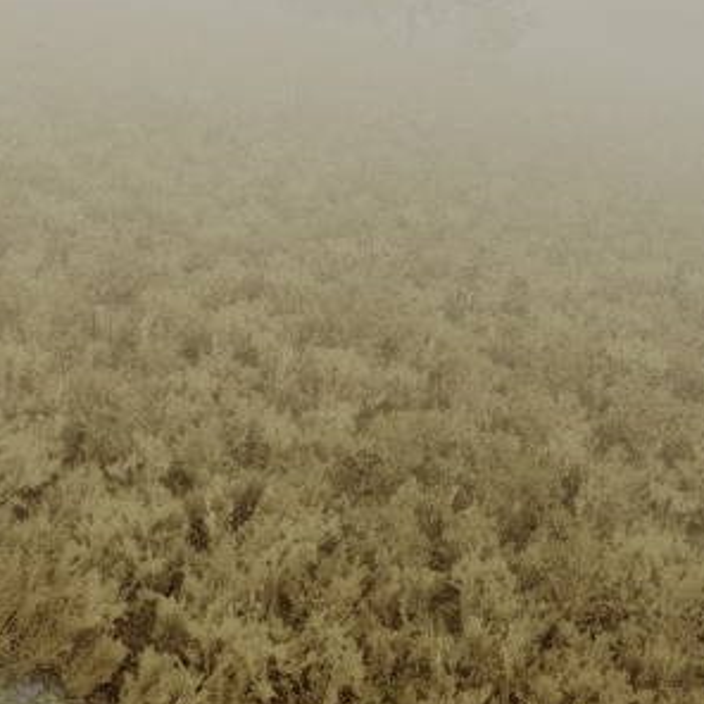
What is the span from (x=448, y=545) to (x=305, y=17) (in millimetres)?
31484

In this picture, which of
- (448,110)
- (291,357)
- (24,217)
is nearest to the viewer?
(291,357)

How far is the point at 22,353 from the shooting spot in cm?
605

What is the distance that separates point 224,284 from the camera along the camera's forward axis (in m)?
8.37

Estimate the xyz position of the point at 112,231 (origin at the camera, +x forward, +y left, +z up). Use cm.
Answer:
(926, 293, 152)

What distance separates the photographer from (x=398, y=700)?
454 cm

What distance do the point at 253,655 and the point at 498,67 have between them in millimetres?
30771

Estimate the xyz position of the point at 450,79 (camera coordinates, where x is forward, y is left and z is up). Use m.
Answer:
(27.22, -3.70, 10.27)

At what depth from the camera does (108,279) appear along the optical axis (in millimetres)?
8145

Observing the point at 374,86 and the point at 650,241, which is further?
the point at 374,86

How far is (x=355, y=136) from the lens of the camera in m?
15.9

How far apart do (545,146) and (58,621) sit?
16310mm

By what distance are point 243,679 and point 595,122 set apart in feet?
73.0

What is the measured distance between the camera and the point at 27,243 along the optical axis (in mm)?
8645

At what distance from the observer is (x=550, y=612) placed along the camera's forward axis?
17.3 ft

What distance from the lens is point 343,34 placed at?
111 ft

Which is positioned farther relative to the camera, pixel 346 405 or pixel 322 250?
pixel 322 250

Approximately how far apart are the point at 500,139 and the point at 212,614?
16566 millimetres

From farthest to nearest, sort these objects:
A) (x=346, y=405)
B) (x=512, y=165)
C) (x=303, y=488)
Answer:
(x=512, y=165) > (x=346, y=405) > (x=303, y=488)

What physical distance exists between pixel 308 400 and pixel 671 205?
10.1 metres

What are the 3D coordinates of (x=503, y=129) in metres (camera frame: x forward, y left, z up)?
(19.58, -4.03, 6.00)

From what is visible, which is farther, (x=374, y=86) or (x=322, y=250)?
(x=374, y=86)
